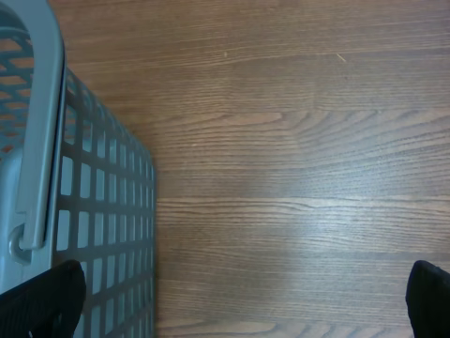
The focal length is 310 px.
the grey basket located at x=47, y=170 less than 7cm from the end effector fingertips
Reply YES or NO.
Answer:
NO.
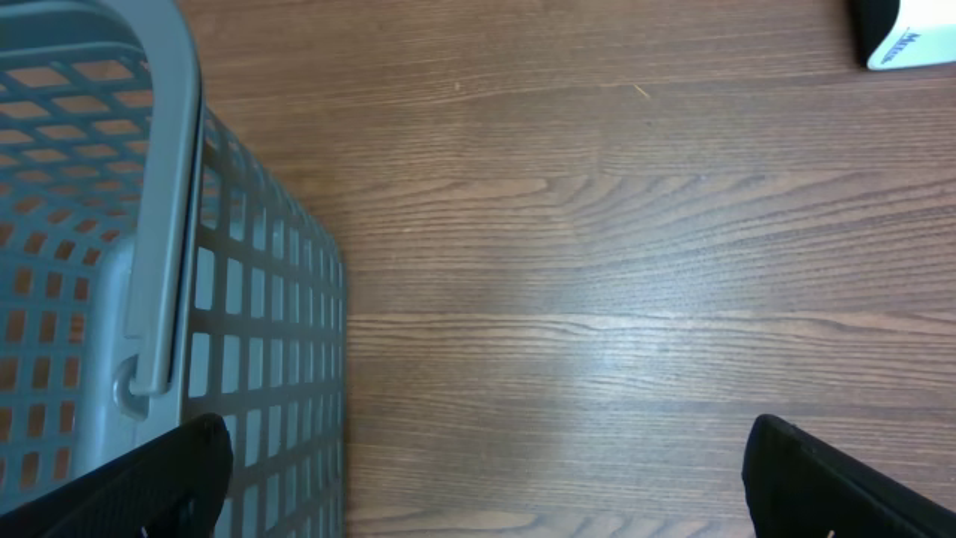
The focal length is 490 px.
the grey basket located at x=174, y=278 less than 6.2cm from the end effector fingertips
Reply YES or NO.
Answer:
NO.
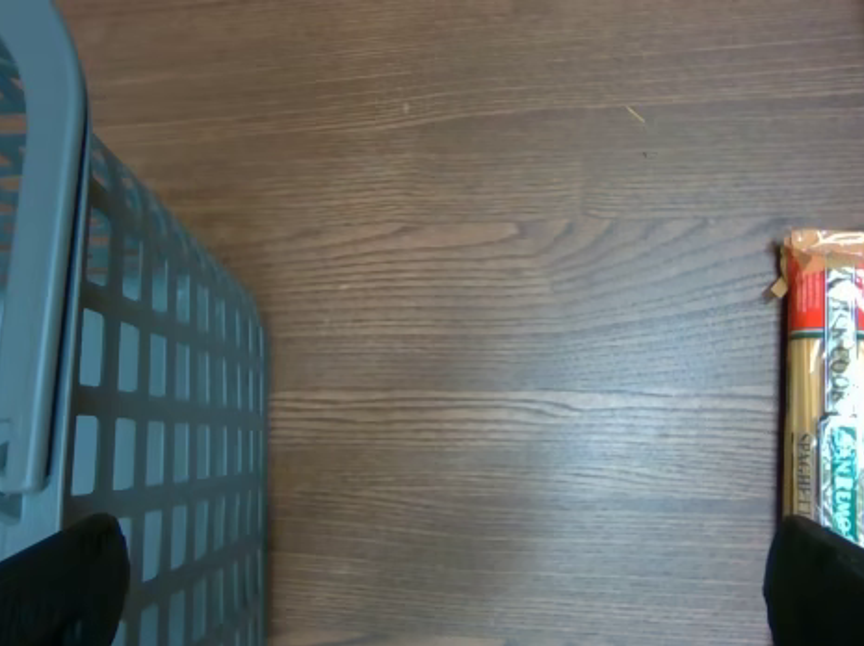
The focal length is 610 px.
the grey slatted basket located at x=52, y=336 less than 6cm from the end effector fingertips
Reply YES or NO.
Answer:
NO.
